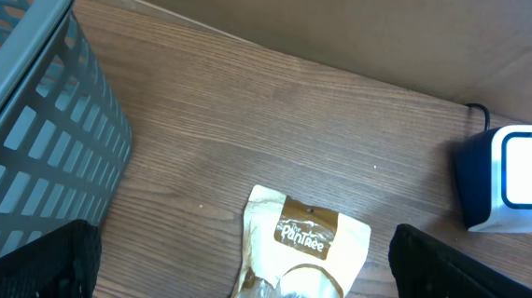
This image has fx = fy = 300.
<question>How far should the fingers shift up or down, in the wrist frame, to be in line with the brown snack bag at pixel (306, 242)? Tell me briefly.</question>
<answer>Around 20.3cm down, I think.</answer>
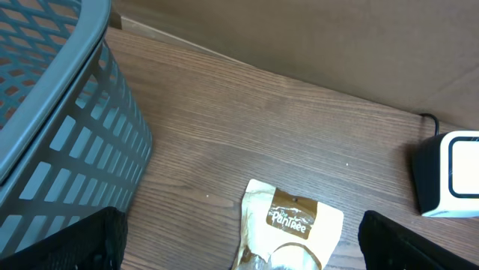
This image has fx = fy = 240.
<question>How far should the fingers shift up or down, in the wrist frame, to be in line with the brown snack bag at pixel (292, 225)? Tell me briefly.</question>
<answer>Around 20.3cm down, I think.</answer>
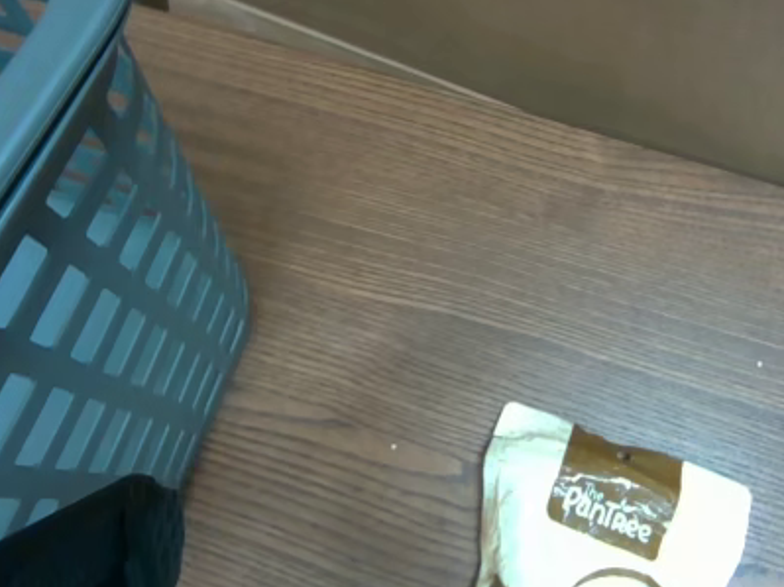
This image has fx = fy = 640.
<question>How far should the fingers shift up or down, in the wrist frame, to be in line with the brown snack bag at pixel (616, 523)? Tell me briefly.</question>
<answer>Around 20.3cm down, I think.</answer>
